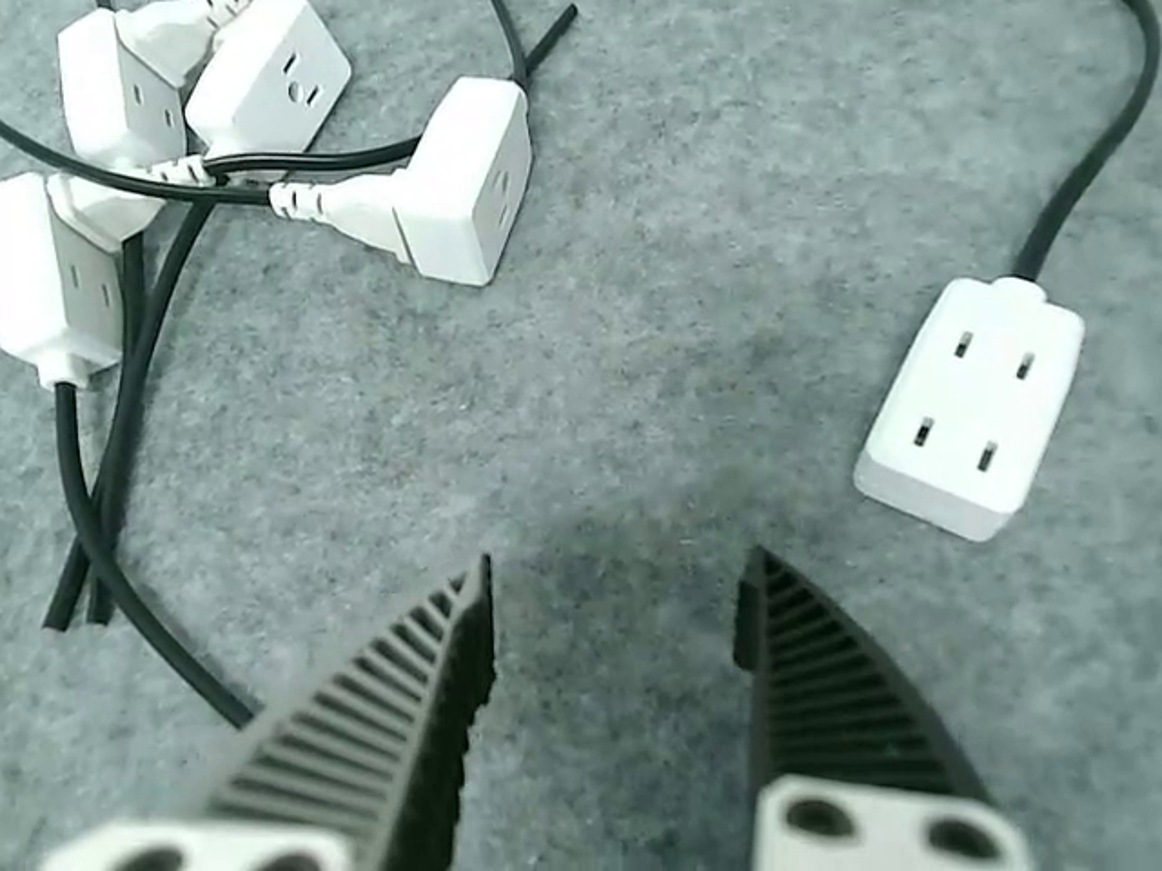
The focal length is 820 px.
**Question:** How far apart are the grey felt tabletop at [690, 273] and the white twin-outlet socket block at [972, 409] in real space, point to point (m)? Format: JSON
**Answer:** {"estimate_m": 0.078}

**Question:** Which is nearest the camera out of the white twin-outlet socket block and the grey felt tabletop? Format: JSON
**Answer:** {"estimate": "white twin-outlet socket block"}

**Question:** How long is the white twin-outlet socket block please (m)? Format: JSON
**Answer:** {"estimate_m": 0.056}

